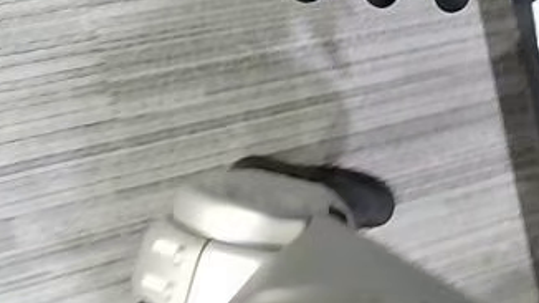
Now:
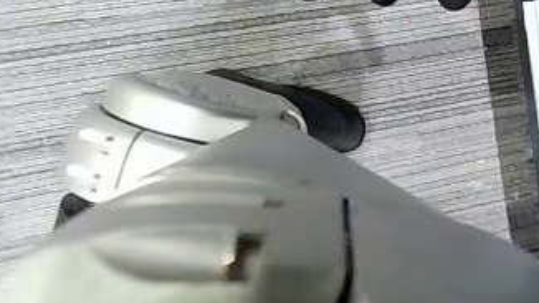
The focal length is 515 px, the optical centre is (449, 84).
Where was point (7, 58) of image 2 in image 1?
[43, 163]
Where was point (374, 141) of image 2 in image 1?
[403, 212]
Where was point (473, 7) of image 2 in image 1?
[490, 76]
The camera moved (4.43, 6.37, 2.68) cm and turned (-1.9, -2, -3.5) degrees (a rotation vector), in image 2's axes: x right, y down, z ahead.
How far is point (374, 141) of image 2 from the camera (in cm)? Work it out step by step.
Match in image 1: (403, 212)
Lens distortion: small
Corrected for the turn = (403, 212) rotated by (1.9, 2, 3.5) degrees = (414, 191)
Parallax in y = 191 − 141 = 50 px
Pixels from centre = 191 − 84 = 107 px
Depth = (focal length × move down − pixels from centre × move ahead) ÷ parallax = (515 × 6.37 − 107 × 2.68) ÷ 50 = (3280.55 − 286.76) ÷ 50 = 2993.79 ÷ 50 = 59.9 cm
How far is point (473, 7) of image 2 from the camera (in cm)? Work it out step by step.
Match in image 1: (490, 76)
Lens distortion: small
Corrected for the turn = (490, 76) rotated by (1.9, 2, 3.5) degrees = (509, 62)
Parallax in y = 62 − 7 = 55 px
Pixels from centre = 62 − 84 = -22 px
Depth = (focal length × move down − pixels from centre × move ahead) ÷ parallax = (515 × 6.37 − (-22) × 2.68) ÷ 55 = (3280.55 − (-58.96)) ÷ 55 = 3339.51 ÷ 55 = 60.7 cm
